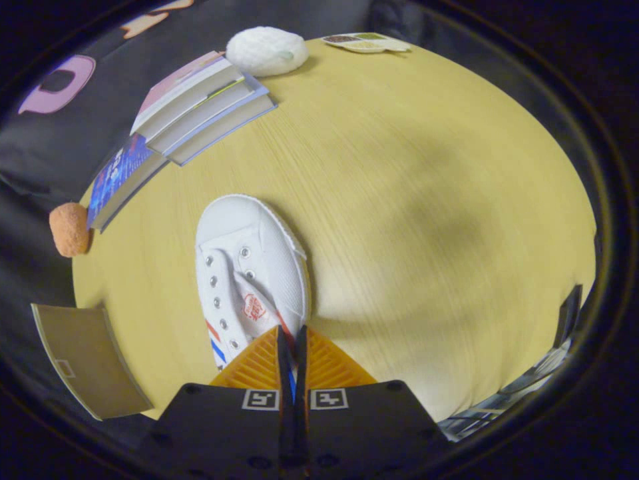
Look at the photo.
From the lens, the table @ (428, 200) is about 0.18 meters away.
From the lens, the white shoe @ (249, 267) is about 0.16 meters away.
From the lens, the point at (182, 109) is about 0.18 meters away.
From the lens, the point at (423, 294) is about 0.16 meters away.
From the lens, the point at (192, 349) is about 0.20 meters away.
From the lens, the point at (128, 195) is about 0.27 meters away.
